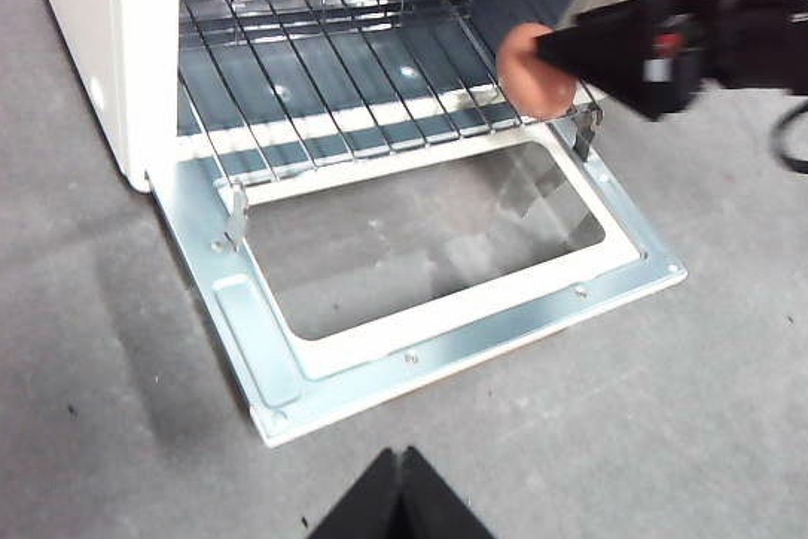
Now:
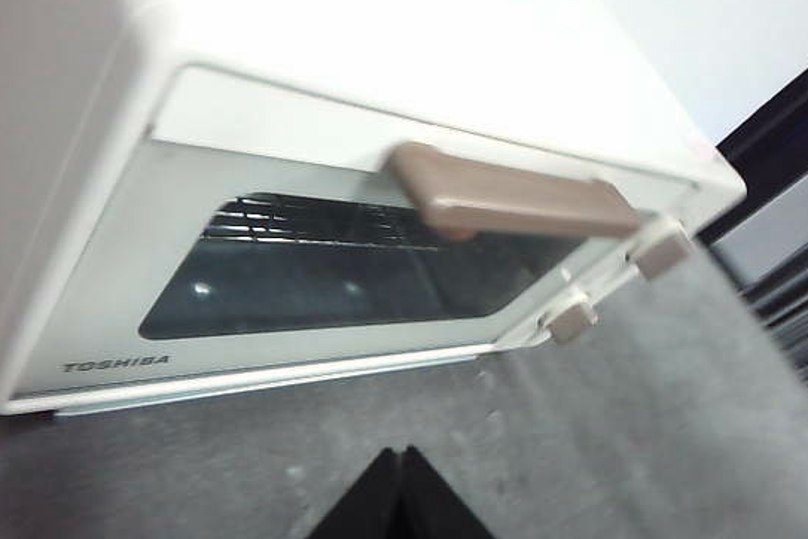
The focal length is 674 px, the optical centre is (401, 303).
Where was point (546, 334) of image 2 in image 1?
hidden
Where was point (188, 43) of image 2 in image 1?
out of view
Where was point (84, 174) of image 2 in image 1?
out of view
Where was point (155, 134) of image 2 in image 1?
out of view
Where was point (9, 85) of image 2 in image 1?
out of view
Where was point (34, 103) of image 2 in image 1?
out of view
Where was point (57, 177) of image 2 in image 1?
out of view
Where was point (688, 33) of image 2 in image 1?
out of view
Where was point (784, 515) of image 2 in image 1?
out of view
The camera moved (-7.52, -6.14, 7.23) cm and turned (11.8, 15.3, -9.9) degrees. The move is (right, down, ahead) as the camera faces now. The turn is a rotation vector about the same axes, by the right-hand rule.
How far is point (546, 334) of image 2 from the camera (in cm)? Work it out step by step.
In image 1: hidden, so can't triangulate
Depth ≈ 49.2 cm
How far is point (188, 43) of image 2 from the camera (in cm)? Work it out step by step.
In image 1: out of view, so can't triangulate
Depth ≈ 14.6 cm
